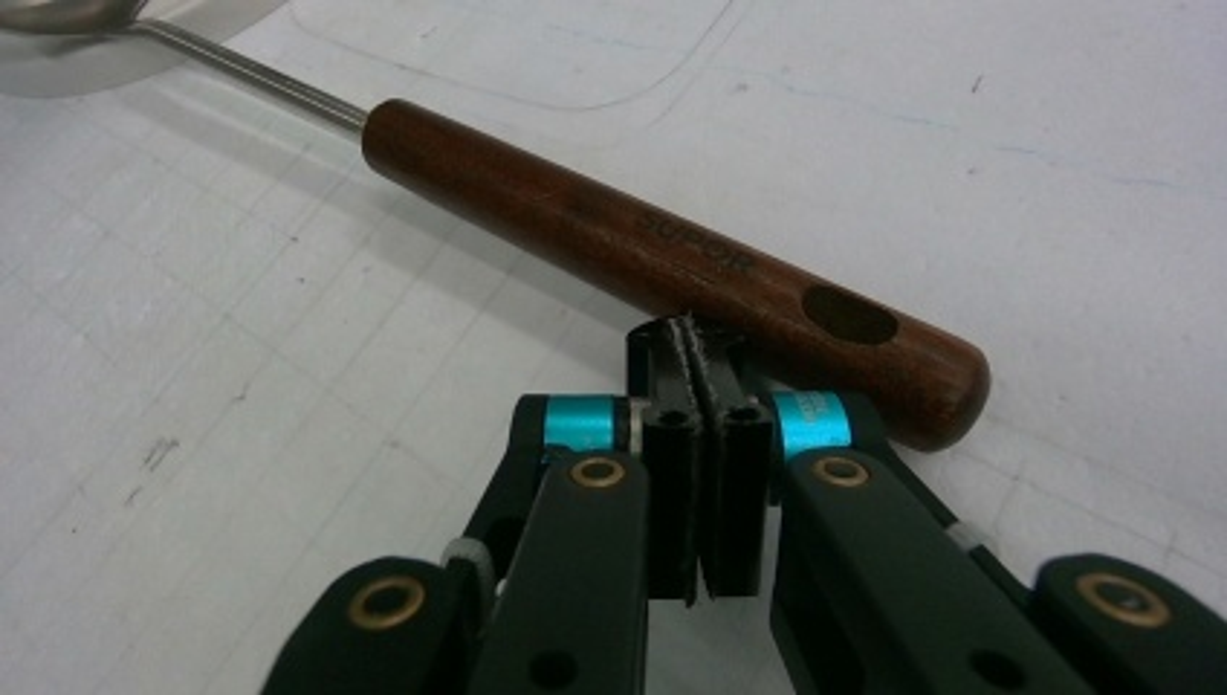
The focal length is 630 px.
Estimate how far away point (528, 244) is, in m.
0.121
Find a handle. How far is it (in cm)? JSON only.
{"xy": [652, 247], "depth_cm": 10.7}
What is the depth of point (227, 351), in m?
0.143
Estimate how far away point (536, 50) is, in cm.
16.0
